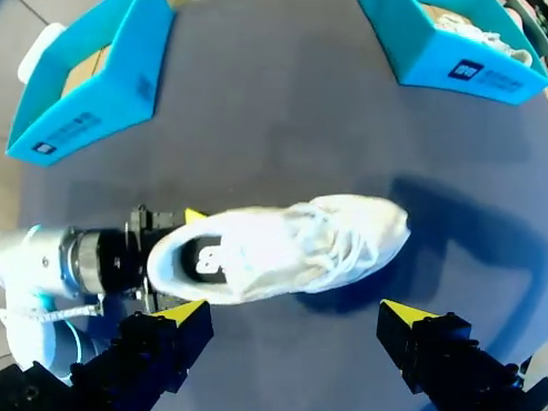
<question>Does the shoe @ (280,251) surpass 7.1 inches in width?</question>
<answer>nope</answer>
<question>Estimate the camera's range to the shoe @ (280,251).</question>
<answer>8.3 inches</answer>
